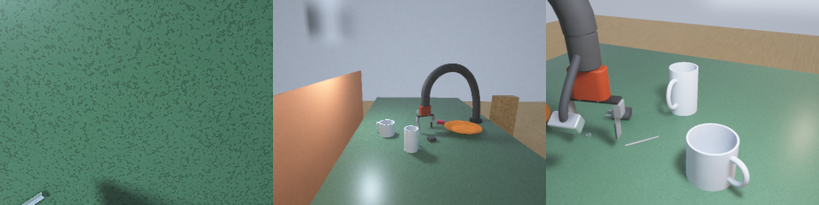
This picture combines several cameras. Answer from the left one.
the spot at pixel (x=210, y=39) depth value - 10cm.
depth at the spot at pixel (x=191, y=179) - 12cm.
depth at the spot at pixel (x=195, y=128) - 11cm.
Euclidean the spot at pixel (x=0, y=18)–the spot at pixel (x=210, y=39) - 7cm.
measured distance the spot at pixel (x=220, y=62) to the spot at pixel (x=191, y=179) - 5cm.
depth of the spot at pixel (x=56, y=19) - 10cm.
